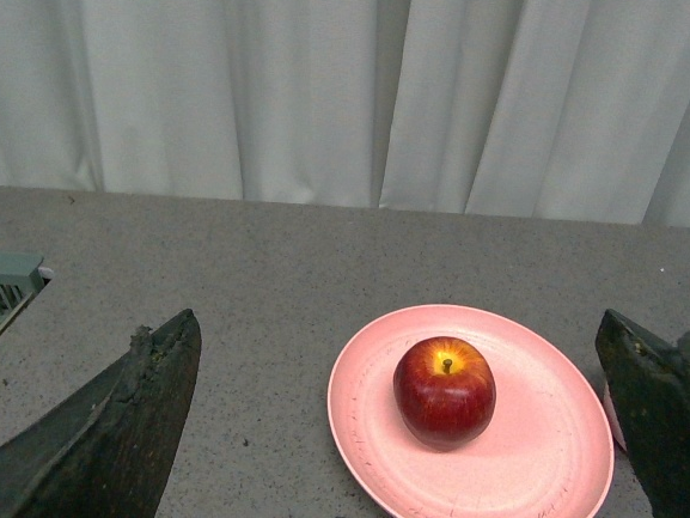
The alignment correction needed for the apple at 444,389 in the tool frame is 5.8 centimetres to the right and 19.9 centimetres down.
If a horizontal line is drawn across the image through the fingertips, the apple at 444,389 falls below it.
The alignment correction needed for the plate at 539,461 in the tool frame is 14.0 centimetres to the right and 27.1 centimetres down.
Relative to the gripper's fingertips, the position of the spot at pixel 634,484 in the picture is lower.
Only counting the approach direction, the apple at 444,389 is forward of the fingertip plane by 16.4 centimetres.
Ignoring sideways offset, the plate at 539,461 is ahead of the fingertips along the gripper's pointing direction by 15.6 centimetres.
